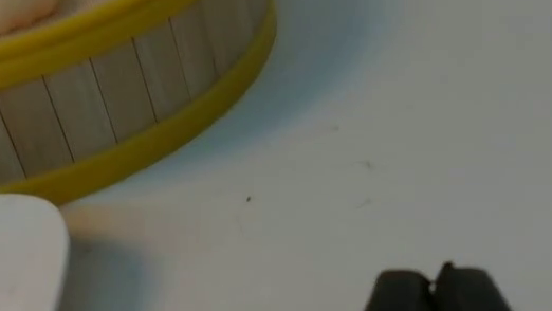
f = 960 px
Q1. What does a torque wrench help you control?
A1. It helps you control how tightly a bolt or nut is turned.

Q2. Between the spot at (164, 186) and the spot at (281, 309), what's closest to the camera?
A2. the spot at (281, 309)

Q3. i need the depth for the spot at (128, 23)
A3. 37.8 centimeters

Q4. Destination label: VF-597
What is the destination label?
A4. The destination label is VF-597.

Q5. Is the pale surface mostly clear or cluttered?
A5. The surface is mostly clear, with just a few small specks.

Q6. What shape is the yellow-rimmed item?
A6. It looks round, with a curved side.

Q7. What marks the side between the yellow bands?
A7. Thin, dark upright lines

